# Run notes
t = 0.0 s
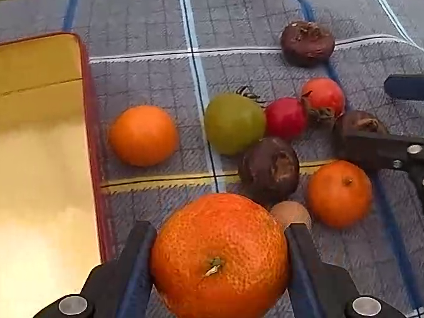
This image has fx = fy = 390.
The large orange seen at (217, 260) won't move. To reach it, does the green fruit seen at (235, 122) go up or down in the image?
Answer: down
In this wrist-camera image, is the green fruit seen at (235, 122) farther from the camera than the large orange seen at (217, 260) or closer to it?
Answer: farther
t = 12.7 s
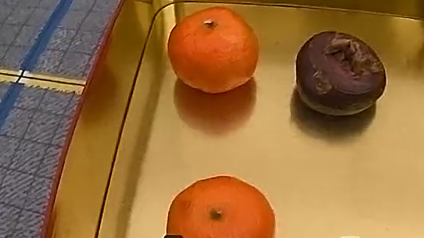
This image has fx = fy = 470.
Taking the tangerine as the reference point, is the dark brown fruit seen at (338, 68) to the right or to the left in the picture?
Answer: right
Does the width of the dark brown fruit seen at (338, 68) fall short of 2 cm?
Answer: no
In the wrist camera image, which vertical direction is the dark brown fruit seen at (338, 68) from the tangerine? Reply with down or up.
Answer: up
